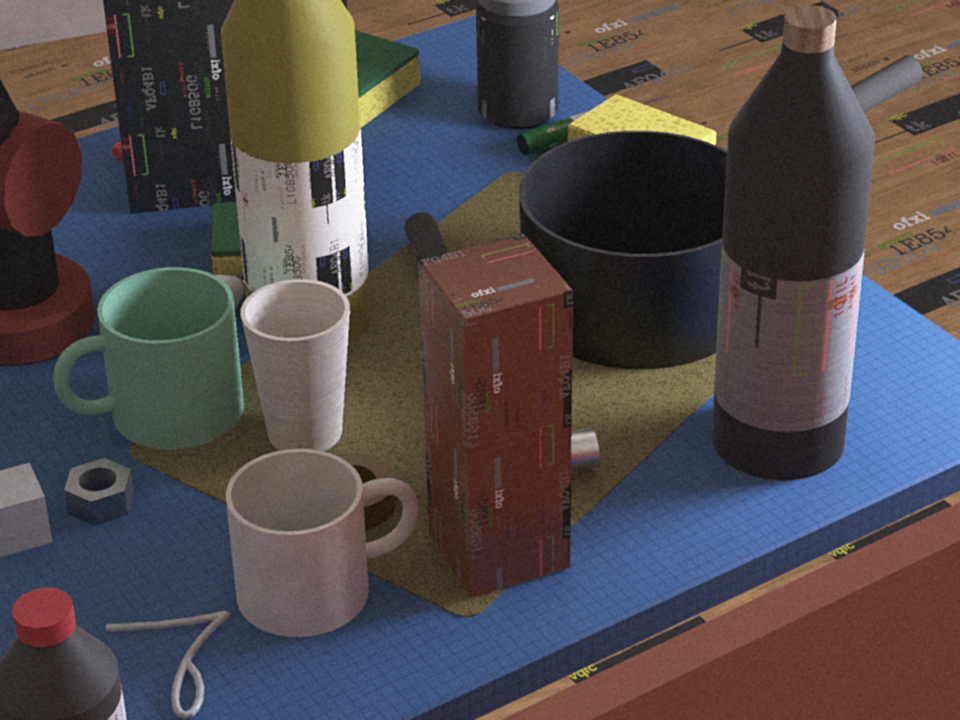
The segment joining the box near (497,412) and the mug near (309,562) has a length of fourteen centimetres.
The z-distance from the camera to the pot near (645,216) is one hundred sixty-six centimetres.
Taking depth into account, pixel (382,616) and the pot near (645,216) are forty-five centimetres apart.
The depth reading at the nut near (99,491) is one hundred forty-one centimetres.
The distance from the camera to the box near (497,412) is one hundred twenty-eight centimetres.
